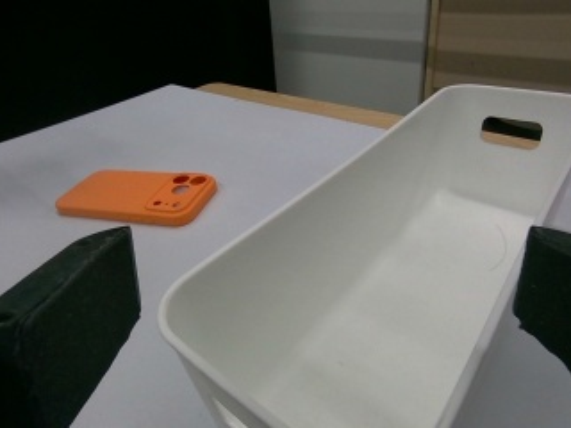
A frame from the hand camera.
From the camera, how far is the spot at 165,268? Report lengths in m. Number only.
0.296

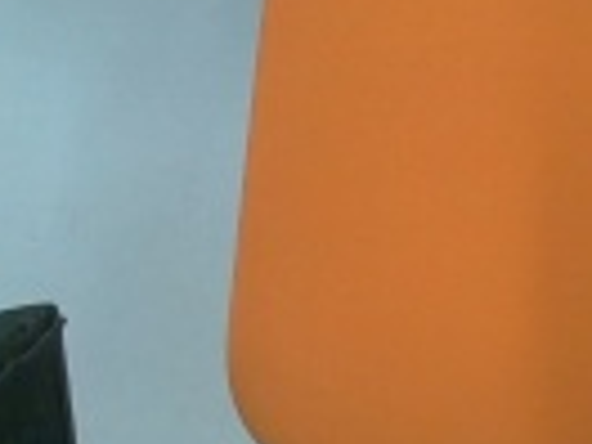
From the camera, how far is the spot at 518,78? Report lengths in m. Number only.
0.091

